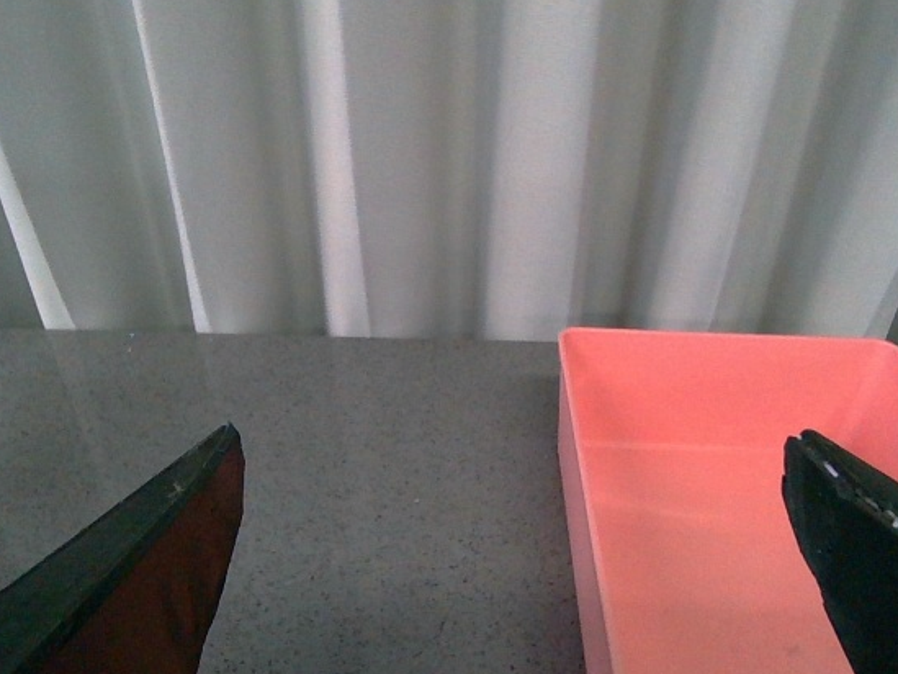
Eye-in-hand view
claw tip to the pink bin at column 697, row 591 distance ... 0.38 metres.
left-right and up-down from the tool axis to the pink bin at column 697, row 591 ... 0.15 metres right, then 0.30 metres down.
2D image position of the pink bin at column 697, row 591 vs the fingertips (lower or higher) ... Lower.
